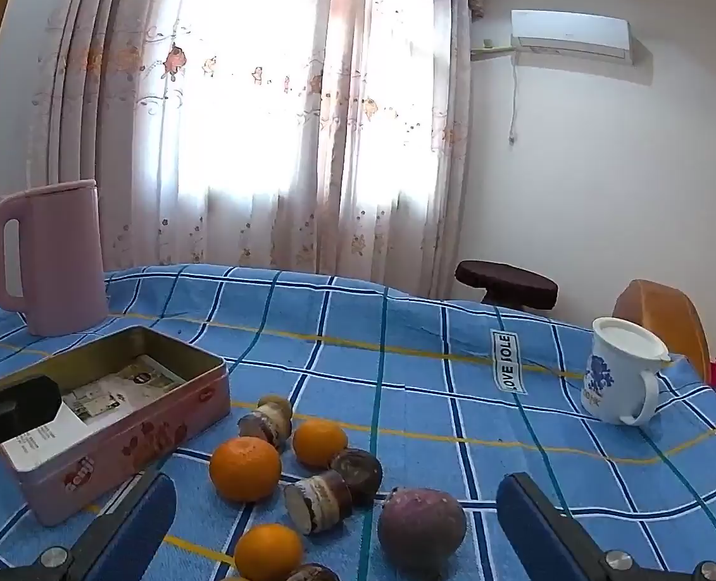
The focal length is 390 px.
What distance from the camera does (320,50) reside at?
4.418ft

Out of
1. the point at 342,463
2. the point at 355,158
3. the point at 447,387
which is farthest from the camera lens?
the point at 355,158

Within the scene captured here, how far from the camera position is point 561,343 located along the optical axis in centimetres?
45.6

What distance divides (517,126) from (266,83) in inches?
68.99

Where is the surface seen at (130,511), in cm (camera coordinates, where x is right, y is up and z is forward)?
(-5.4, -5.0, 6.9)

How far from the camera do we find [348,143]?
1.648m

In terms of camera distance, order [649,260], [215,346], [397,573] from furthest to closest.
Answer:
[649,260] > [215,346] > [397,573]

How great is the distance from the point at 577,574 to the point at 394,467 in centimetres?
22.7

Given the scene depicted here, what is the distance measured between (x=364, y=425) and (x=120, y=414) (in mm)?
219

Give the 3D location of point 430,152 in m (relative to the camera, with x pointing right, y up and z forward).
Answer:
(0.433, 0.837, 2.196)

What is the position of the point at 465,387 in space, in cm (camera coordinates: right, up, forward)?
(11.8, -10.2, 40.2)

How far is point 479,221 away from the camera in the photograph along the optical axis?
2.561m

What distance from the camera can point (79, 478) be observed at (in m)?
0.178

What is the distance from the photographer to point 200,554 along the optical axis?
0.551ft

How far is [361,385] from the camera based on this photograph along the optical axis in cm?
38.1

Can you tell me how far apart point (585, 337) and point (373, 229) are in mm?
1547

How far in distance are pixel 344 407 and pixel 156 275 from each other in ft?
1.275

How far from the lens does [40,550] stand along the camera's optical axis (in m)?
0.134

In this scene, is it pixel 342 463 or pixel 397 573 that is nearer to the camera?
pixel 397 573

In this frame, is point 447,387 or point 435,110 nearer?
point 447,387

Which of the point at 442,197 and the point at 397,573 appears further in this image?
the point at 442,197

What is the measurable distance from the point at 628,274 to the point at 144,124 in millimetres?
2546

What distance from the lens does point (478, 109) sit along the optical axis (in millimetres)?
2425
